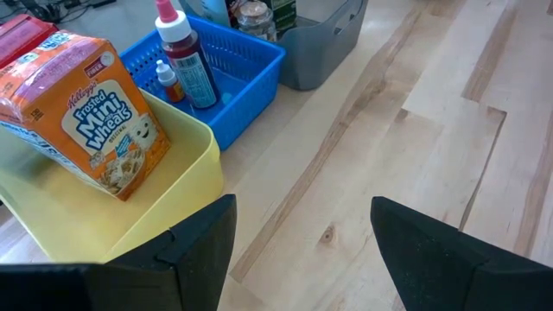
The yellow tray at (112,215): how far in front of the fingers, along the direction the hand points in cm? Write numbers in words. twelve centimetres
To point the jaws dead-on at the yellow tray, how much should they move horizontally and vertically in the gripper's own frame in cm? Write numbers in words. sixteen centimetres left / eight centimetres down
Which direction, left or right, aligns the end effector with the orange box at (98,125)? left
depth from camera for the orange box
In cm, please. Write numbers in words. twenty centimetres
